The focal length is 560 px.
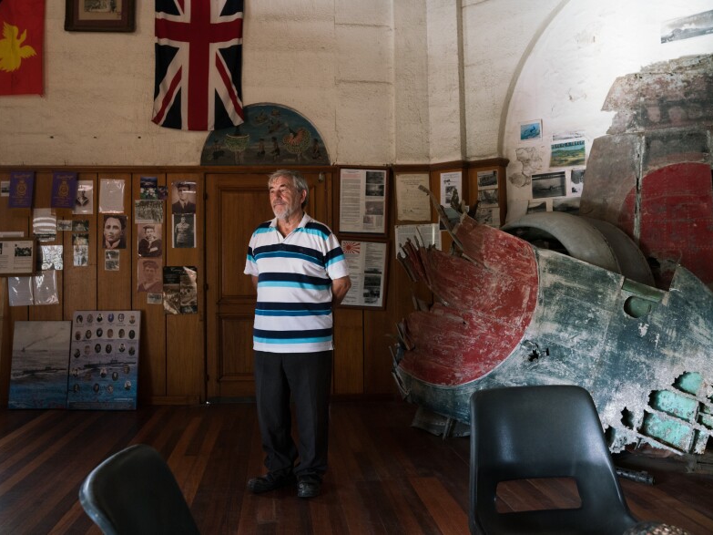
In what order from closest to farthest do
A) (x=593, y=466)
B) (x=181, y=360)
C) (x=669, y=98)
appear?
(x=593, y=466) → (x=669, y=98) → (x=181, y=360)

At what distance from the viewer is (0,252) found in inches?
197

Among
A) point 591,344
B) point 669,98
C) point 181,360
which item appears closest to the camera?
point 591,344

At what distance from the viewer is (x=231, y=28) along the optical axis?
5.31 meters

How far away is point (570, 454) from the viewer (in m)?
1.74

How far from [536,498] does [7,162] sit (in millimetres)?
5185

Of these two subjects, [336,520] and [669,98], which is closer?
[336,520]

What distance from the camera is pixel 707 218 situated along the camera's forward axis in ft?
13.8

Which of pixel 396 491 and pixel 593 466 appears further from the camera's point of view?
pixel 396 491

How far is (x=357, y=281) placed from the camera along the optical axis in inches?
209

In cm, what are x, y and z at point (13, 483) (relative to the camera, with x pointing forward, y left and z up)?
(314, 196, -123)

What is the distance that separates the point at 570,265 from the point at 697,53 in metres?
2.17

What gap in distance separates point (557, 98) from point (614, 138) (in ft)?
1.99

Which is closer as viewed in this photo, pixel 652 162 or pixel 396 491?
pixel 396 491

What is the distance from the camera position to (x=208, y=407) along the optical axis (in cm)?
506

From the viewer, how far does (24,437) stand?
405 centimetres

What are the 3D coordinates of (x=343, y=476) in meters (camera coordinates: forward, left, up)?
(3.34, 0.08, -1.24)

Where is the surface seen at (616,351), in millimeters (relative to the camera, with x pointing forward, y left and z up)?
(3327, -1513, -489)

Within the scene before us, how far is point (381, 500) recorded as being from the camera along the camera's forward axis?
2.96m

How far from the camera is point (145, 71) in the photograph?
5.26 metres

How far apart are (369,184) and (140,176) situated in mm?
2149

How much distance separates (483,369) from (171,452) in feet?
7.10

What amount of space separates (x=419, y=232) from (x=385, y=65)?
66.6 inches
